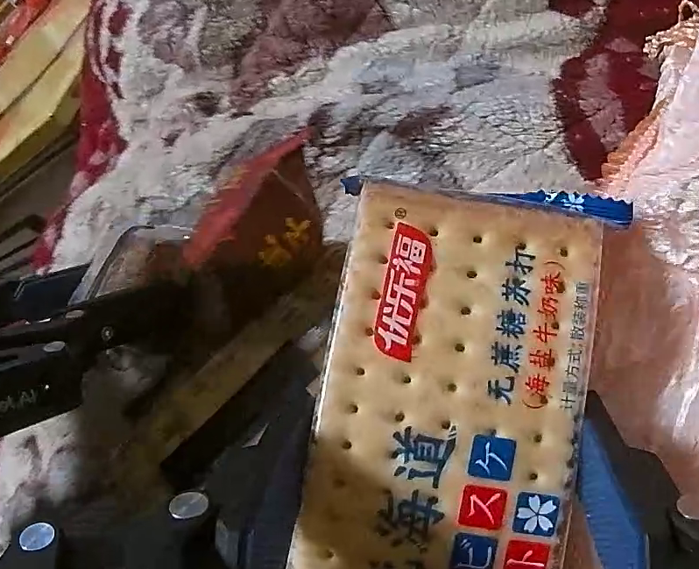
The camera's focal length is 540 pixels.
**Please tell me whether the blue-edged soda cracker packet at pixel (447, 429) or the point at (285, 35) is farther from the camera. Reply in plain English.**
The point at (285, 35), I'd say.

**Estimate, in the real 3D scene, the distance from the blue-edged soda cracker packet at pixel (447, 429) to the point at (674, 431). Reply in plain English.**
They're about 0.054 m apart.

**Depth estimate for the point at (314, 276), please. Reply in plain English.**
0.165 m or so.

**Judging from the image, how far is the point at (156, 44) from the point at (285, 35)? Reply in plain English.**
Looks like 0.103 m.

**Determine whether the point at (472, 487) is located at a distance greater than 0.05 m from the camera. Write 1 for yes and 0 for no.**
1

